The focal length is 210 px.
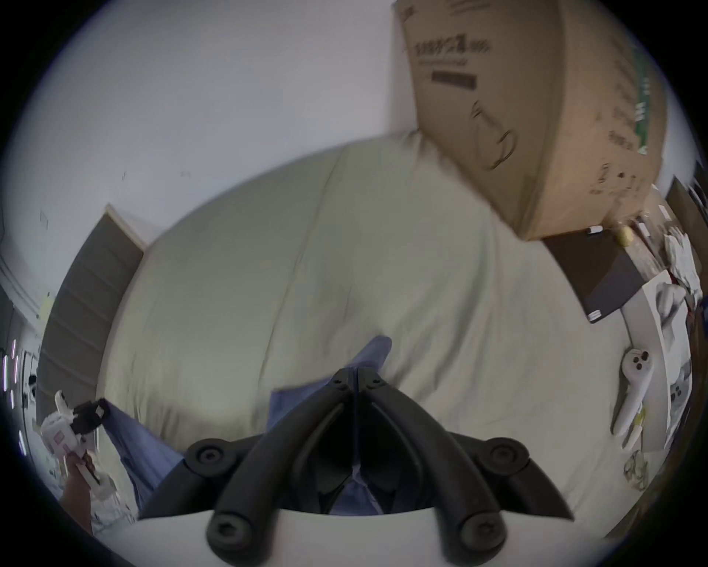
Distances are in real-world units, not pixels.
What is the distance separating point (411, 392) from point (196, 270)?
20.99 inches

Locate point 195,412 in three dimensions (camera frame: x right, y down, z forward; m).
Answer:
(-0.253, 0.206, 0.229)

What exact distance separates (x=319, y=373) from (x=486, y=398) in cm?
19.7

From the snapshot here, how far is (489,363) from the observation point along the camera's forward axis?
7.77 inches

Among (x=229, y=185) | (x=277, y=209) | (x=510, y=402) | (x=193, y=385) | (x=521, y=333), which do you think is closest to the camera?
(x=510, y=402)

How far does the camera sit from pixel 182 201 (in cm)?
72.0

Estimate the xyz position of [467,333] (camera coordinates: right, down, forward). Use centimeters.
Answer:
(13.6, 5.9, 22.3)

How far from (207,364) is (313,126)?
76.2 centimetres

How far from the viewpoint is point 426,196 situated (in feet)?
1.235

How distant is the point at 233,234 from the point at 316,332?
1.221 ft

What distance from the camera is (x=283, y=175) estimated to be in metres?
0.593

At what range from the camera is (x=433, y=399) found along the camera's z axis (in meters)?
0.194

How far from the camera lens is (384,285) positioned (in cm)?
28.6

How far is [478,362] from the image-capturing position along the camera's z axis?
20.2 centimetres

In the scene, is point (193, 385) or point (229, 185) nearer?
point (193, 385)

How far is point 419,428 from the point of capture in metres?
0.057

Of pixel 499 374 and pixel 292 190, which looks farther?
pixel 292 190

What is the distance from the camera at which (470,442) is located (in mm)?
51

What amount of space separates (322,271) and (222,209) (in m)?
0.527

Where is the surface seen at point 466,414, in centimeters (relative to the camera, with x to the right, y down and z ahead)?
(12.0, 13.9, 17.5)

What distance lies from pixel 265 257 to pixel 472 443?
0.403m

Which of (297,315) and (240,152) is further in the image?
(240,152)

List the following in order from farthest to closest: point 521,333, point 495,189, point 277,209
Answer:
point 277,209
point 495,189
point 521,333
